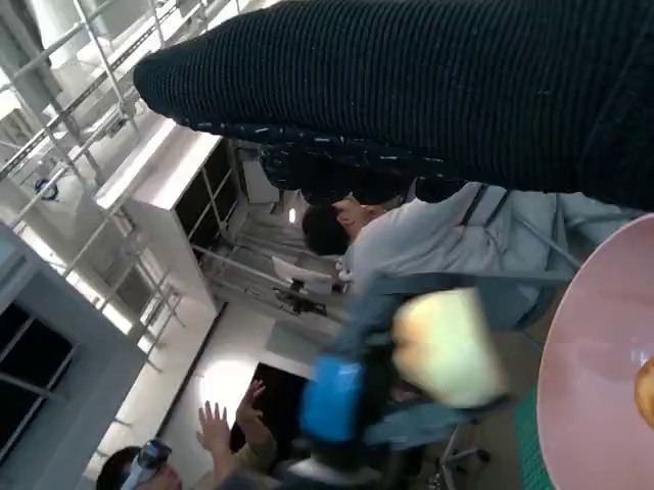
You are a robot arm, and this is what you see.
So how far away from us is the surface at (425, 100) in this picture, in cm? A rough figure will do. 7 cm.
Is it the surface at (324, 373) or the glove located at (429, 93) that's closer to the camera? The glove located at (429, 93).
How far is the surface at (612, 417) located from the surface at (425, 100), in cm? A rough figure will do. 31 cm.
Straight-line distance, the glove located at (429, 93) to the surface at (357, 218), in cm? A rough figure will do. 116 cm.
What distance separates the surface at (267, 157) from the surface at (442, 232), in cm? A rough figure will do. 96 cm.
